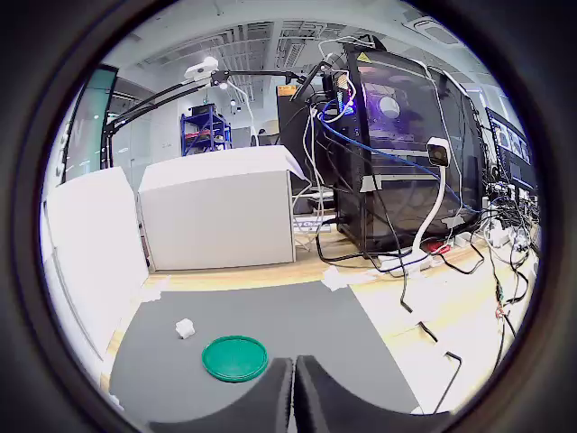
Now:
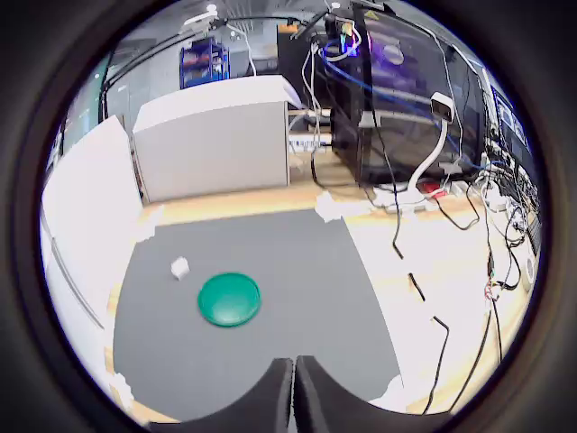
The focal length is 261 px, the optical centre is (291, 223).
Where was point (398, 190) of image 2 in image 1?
[403, 254]
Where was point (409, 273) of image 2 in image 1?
[419, 322]
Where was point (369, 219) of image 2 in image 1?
[375, 285]
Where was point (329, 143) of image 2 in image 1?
[333, 220]
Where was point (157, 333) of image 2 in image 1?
[158, 378]
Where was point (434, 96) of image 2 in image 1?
[430, 142]
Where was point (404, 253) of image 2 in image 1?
[412, 307]
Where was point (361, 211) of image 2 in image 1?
[368, 279]
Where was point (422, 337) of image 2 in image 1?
[437, 372]
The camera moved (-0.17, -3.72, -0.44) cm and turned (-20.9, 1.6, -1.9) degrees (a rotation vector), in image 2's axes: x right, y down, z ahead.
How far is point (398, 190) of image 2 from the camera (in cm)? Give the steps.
In image 1: (403, 254)
Lens distortion: too large to triangulate
Estimated depth ≈ 48.3 cm
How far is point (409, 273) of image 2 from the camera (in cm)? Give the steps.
In image 1: (419, 322)
Lens distortion: too large to triangulate
Estimated depth ≈ 32.4 cm
